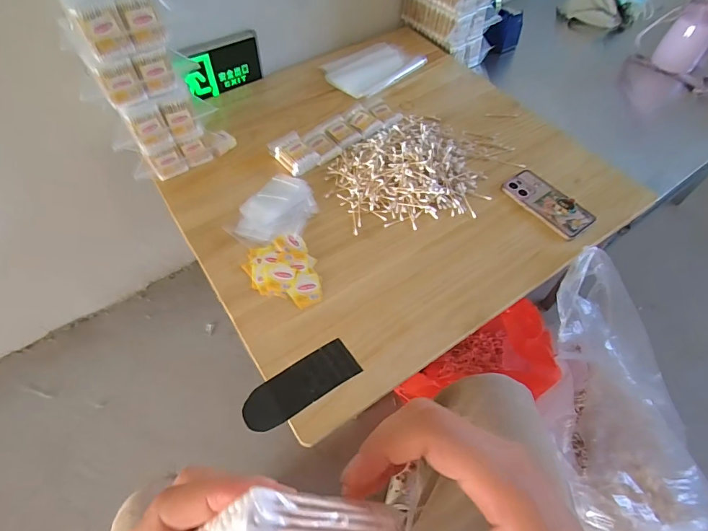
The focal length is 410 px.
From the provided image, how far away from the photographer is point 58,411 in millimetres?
1051

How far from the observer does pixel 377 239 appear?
712 mm

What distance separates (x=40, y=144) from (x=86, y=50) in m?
0.55

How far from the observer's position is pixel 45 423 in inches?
40.69

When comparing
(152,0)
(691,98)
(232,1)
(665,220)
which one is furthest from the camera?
(665,220)

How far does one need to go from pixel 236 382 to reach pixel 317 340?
0.60 meters

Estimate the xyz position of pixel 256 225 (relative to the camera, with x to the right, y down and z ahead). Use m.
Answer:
(-0.172, -0.070, 0.717)

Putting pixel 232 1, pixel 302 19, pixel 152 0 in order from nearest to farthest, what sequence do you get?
pixel 152 0 < pixel 232 1 < pixel 302 19

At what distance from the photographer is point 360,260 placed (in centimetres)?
68.6

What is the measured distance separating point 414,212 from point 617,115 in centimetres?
88.9

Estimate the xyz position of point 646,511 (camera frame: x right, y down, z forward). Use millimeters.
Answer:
(540, 455, 753)

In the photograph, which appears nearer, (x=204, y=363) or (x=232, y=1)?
(x=232, y=1)

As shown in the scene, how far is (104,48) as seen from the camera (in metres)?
0.60

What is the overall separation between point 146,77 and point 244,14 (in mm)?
314

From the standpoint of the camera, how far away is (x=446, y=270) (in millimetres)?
685

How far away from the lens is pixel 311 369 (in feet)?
1.93

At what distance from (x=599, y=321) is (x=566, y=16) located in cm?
98.3

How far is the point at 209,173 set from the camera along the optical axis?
0.80m

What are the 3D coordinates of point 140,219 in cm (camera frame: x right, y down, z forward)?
(-61.7, -13.2, 117.7)

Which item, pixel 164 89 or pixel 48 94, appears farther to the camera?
pixel 48 94

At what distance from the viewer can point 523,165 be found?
790 mm

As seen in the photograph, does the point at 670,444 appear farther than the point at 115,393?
No

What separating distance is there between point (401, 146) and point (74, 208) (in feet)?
2.96
